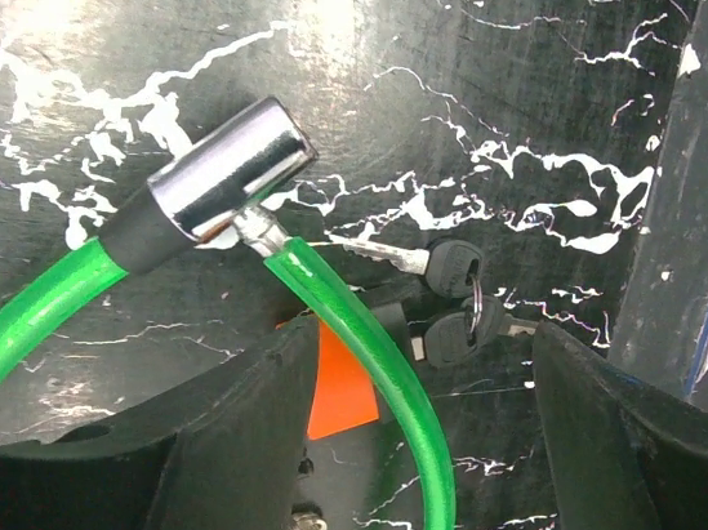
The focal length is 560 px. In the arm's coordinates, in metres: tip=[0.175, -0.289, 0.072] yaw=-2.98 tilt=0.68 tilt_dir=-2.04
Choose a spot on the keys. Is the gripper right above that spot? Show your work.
Keys: at (452, 270)
Where the gripper would land: (355, 268)
Error right in the picture ≈ 0.037 m
Error up in the picture ≈ -0.005 m
Picture right, in the arm's axes = (cos(yaw), sin(yaw)) = (cos(-2.98), sin(-2.98)) = (-0.987, -0.161)
Picture up, in the arm's axes = (-sin(yaw), cos(yaw)) = (0.161, -0.987)
Move = error right · picture right + error up · picture up = 0.037 · (-0.987, -0.161) + (-0.005) · (0.161, -0.987) = (-0.037, -0.001) m
Target = tip + move = (0.175, -0.289) + (-0.037, -0.001) = (0.138, -0.290) m
Length of the move = √((-0.037)² + (-0.001)²) = 0.037 m
Lined up (within 0.02 m)? 0.037 ≥ 0.02, so no
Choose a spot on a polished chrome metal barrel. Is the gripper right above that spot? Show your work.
Polished chrome metal barrel: at (217, 183)
Where the gripper would land: (355, 268)
Error right in the picture ≈ -0.044 m
Error up in the picture ≈ 0.039 m
Picture right, in the arm's axes = (cos(yaw), sin(yaw)) = (cos(-2.98), sin(-2.98)) = (-0.987, -0.161)
Picture up, in the arm's axes = (-sin(yaw), cos(yaw)) = (0.161, -0.987)
Move = error right · picture right + error up · picture up = -0.044 · (-0.987, -0.161) + 0.039 · (0.161, -0.987) = (0.050, -0.031) m
Target = tip + move = (0.175, -0.289) + (0.050, -0.031) = (0.225, -0.320) m
Length of the move = √(0.050² + (-0.031)²) = 0.059 m
Lined up (within 0.02 m)? 0.059 ≥ 0.02, so no
